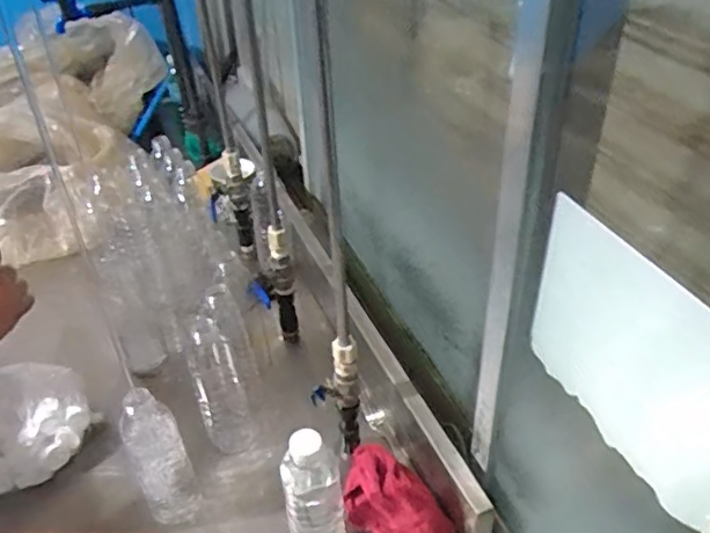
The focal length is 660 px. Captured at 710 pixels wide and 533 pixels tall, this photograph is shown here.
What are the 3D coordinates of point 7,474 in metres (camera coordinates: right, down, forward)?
(-0.430, 0.258, 0.794)

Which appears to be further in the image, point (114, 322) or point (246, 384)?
point (114, 322)

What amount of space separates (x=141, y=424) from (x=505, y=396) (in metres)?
0.38

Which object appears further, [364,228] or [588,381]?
[364,228]

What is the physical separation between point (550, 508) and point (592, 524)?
0.05m

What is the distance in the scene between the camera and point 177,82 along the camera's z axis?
4.654ft

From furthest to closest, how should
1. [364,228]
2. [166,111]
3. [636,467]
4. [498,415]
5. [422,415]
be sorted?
1. [166,111]
2. [364,228]
3. [422,415]
4. [498,415]
5. [636,467]

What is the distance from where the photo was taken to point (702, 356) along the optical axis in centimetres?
43.4

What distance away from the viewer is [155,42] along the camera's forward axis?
1449 mm

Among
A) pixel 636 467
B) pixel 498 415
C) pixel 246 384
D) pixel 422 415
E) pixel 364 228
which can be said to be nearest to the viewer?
pixel 636 467

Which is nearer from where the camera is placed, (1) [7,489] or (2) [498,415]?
(2) [498,415]

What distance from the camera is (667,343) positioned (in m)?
0.46

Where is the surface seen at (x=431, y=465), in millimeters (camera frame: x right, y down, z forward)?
(93, 241, 805)

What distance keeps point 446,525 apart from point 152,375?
1.544 ft

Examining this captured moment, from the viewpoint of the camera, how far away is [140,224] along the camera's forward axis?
3.248 ft

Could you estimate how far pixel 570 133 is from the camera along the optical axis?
0.51 meters

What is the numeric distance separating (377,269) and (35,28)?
0.85m

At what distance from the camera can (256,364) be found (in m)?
0.91

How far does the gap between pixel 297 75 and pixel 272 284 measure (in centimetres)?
52.1

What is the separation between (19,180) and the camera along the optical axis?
1130mm

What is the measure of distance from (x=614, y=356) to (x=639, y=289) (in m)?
0.06

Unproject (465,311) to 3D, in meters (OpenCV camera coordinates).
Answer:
(0.135, 0.055, 0.814)

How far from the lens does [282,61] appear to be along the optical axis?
132.8cm
